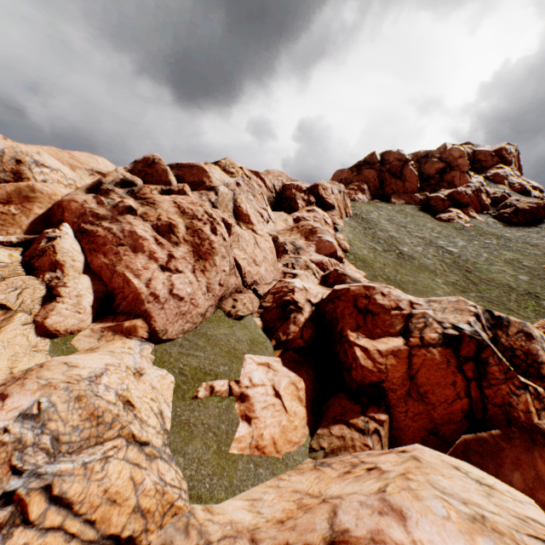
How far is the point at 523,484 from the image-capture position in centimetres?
783

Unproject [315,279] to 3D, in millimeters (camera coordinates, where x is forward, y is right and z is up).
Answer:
(21500, 3393, -571)

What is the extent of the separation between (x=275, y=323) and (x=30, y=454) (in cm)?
1003

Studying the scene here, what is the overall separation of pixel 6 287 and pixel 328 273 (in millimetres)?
18450

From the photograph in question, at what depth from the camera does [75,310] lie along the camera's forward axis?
9938 mm

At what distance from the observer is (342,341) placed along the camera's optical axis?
12016mm

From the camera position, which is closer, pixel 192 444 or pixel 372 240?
pixel 192 444

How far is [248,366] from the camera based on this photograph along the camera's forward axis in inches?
431

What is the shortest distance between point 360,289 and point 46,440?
38.4ft

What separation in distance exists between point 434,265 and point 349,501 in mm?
34274

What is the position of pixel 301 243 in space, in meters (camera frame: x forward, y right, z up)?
(26.80, 2.89, 2.81)

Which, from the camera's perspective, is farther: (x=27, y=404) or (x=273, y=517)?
(x=273, y=517)

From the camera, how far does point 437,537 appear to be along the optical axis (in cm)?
459

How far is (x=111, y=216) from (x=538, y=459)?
58.7 ft

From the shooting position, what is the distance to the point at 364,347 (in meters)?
11.4

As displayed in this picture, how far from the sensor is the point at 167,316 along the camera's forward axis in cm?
1105

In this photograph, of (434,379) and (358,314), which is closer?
(434,379)

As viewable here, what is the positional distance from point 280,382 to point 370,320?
4.89 metres

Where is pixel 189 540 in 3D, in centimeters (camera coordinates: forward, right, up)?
(612, -187, -602)

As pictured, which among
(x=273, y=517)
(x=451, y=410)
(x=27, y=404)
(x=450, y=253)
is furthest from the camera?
(x=450, y=253)

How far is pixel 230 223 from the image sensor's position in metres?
16.4

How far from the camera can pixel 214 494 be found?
24.5ft

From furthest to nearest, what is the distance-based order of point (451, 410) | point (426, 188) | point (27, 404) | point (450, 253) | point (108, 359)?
point (426, 188) > point (450, 253) > point (451, 410) > point (108, 359) > point (27, 404)
